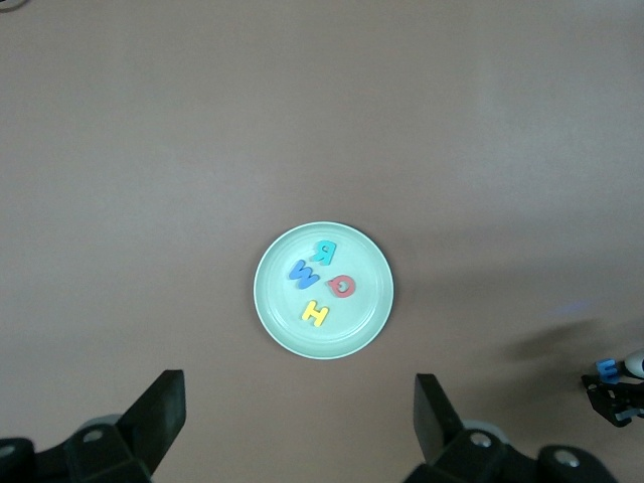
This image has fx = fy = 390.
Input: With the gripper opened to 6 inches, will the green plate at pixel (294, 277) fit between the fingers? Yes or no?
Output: no
